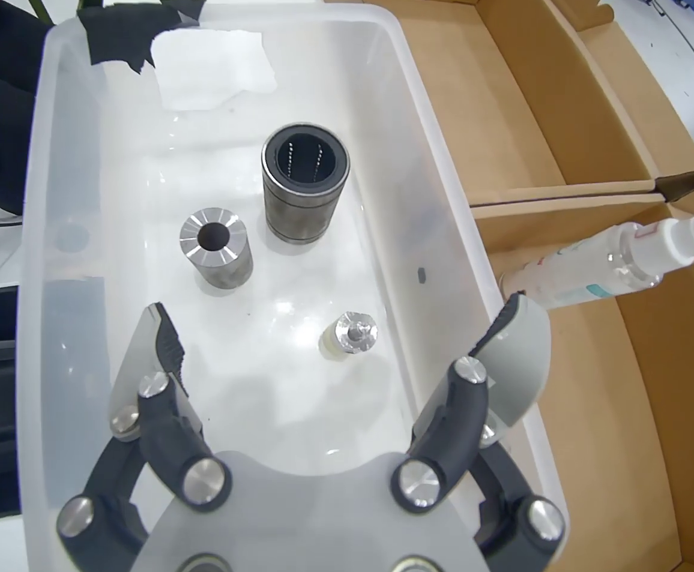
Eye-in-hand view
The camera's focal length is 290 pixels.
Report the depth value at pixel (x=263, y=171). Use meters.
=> Looks like 0.157 m.
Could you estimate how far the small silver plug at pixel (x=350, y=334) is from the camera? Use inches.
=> I'd say 6.5 in.
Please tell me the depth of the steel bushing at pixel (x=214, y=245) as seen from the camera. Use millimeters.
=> Around 171 mm.
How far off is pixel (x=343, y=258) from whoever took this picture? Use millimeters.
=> It's about 228 mm away.
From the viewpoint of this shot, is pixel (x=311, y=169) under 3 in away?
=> no
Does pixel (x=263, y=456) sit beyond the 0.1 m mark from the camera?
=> yes
